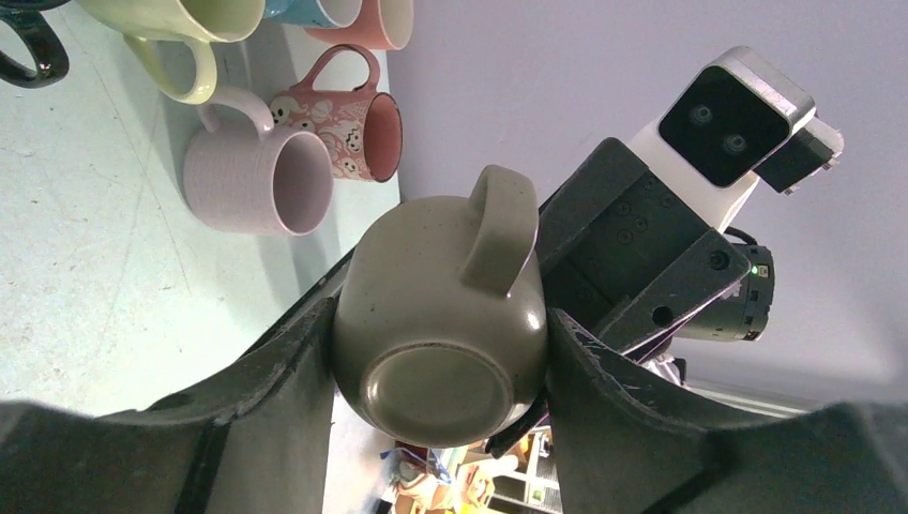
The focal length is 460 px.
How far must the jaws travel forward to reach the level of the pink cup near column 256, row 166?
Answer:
203 mm.
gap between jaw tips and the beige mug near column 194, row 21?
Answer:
252 mm.
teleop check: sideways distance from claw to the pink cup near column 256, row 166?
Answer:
154 mm left.
